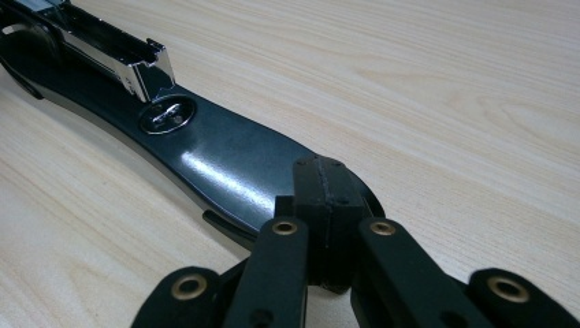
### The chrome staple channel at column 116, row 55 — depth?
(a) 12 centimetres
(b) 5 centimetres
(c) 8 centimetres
a

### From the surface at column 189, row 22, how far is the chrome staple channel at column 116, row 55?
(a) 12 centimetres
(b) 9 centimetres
a

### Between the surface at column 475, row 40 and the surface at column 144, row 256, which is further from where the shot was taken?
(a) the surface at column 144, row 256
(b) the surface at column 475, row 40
b

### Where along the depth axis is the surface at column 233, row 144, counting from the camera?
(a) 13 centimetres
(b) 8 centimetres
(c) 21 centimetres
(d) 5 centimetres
a

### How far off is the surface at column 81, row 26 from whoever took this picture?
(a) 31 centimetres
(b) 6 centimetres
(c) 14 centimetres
c

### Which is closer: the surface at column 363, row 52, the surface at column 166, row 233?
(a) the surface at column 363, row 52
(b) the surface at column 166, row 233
b

